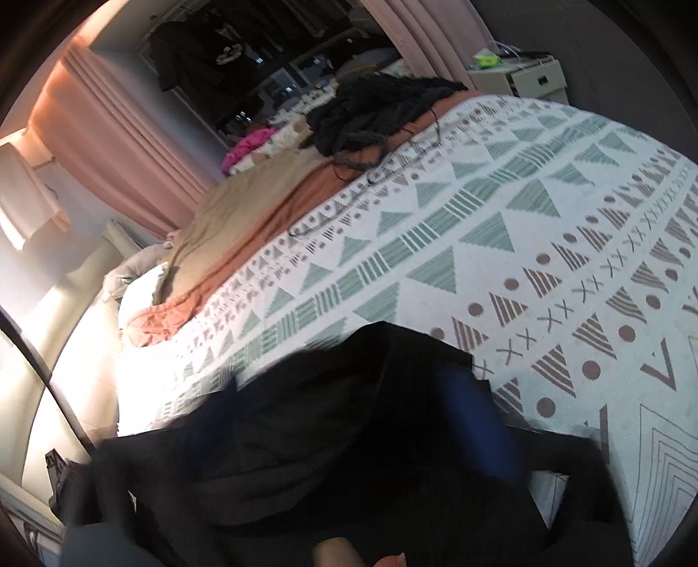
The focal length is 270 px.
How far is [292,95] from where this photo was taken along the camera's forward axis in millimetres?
1862

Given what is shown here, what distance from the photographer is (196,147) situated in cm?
130.8

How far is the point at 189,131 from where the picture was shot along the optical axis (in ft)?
4.25

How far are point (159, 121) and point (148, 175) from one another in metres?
0.35

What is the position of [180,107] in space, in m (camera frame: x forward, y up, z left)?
(1.274, 1.316, 1.132)

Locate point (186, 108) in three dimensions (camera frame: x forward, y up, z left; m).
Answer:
(1.351, 1.358, 1.132)

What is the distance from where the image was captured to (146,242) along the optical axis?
151.4 centimetres

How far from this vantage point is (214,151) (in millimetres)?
1499

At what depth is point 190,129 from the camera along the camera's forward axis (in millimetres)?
1308

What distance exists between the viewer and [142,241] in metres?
1.49

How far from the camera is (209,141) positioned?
4.864 feet

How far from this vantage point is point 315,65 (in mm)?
1678

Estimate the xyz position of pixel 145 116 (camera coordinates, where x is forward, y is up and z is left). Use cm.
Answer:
(96.2, 102.6, 113.0)
